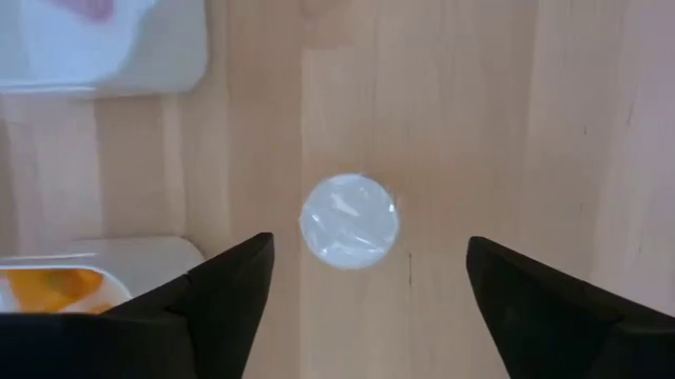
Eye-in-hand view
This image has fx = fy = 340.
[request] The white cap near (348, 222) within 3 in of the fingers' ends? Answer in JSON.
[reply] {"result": true}
